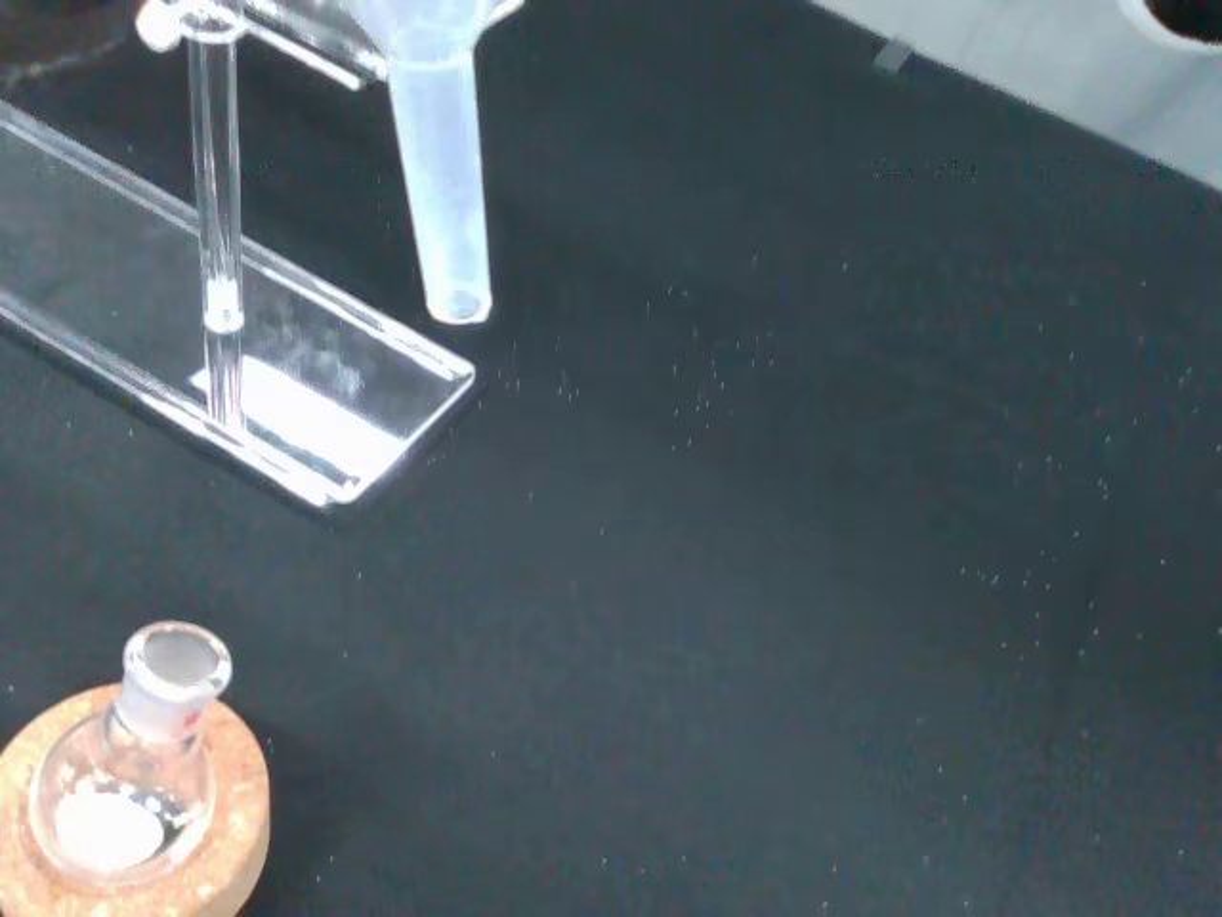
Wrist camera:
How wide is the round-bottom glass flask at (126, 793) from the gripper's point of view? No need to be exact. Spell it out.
forty-four millimetres
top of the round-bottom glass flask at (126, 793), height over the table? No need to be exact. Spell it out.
ninety-one millimetres
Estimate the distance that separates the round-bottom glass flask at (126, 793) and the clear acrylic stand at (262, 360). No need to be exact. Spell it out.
two hundred sixteen millimetres
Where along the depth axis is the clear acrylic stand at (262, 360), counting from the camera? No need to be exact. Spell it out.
four hundred ninety millimetres
